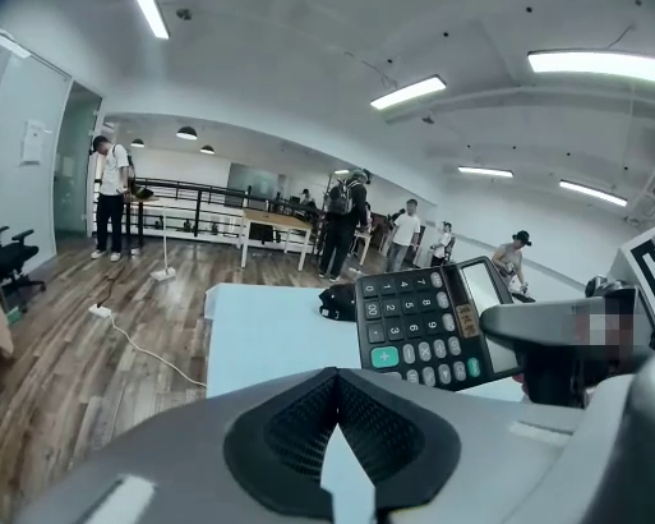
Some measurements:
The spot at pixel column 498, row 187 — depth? 375 centimetres
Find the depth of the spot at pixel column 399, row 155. 425 centimetres
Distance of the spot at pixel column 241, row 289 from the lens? 68 centimetres
